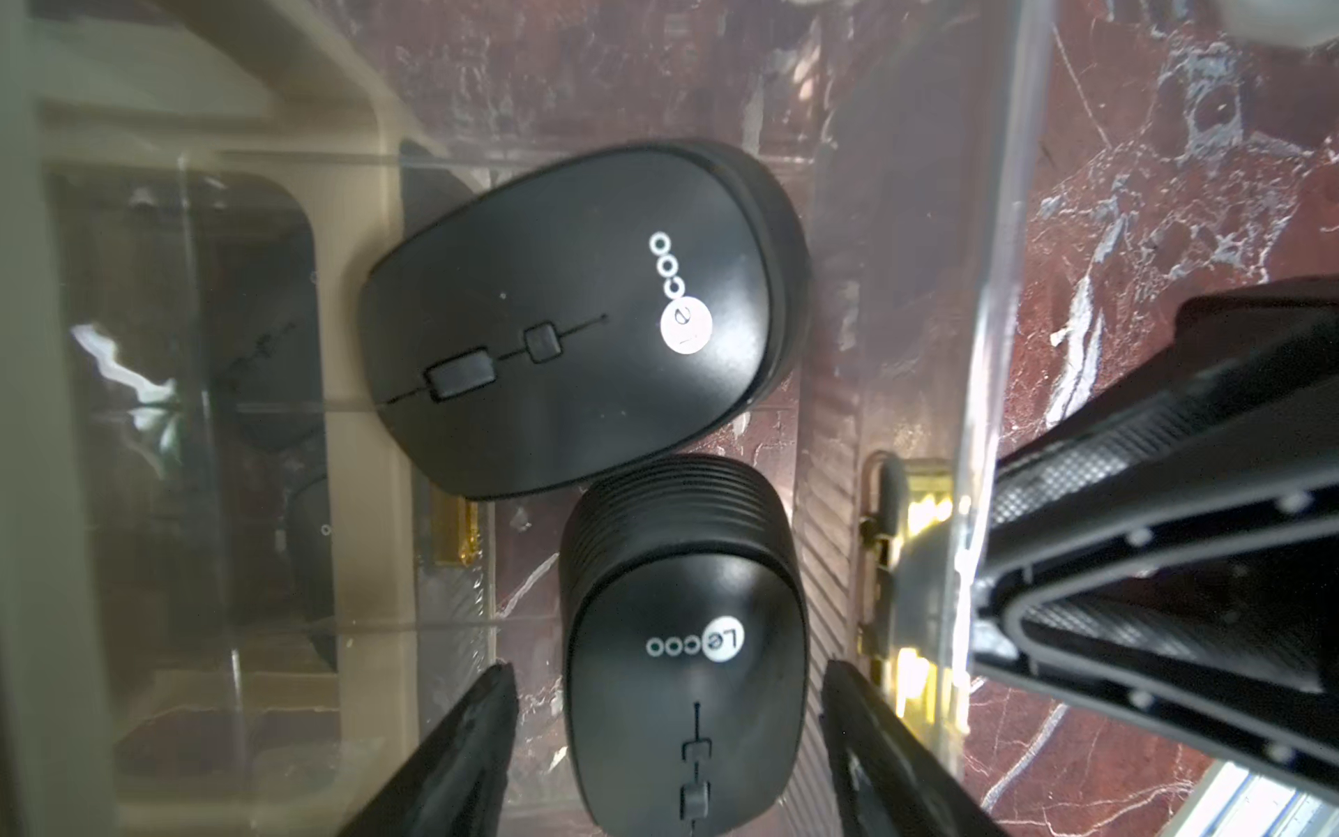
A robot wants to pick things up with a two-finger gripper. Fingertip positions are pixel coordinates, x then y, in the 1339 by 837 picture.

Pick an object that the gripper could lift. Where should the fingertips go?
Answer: [[529, 158], [656, 494]]

